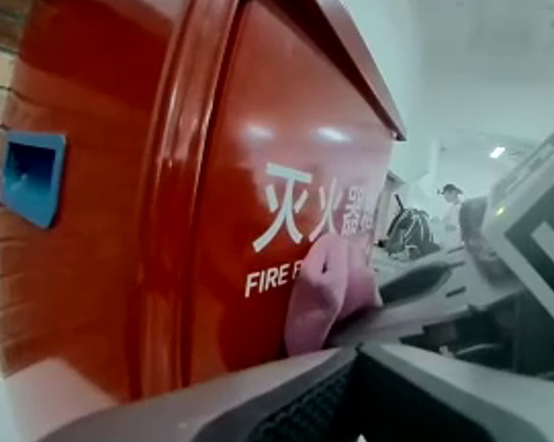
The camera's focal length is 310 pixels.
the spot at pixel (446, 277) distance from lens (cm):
16.3
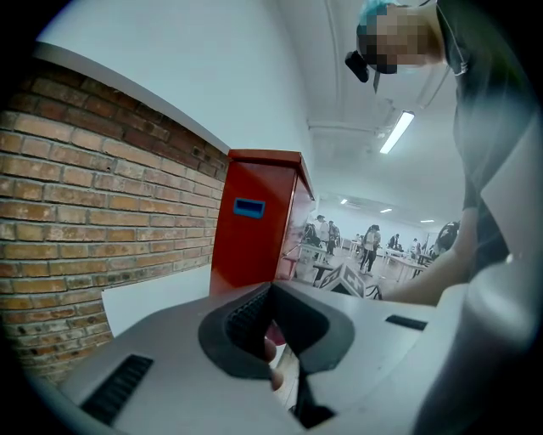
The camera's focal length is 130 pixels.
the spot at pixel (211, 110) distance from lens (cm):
40.8
